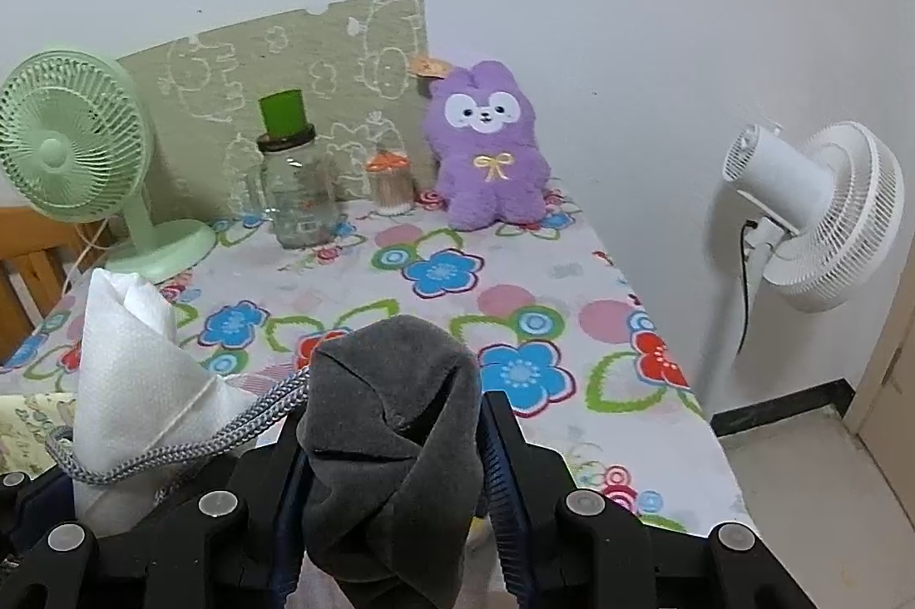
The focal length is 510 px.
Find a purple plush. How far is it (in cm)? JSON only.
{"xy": [479, 114], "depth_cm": 59.1}
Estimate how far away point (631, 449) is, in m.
0.30
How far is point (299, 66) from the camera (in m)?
0.65
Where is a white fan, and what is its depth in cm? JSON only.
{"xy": [830, 197], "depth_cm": 50.3}
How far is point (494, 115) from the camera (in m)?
0.59
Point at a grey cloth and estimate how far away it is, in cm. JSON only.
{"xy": [387, 433], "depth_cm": 8.3}
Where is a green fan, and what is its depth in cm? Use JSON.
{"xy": [72, 136], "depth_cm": 46.1}
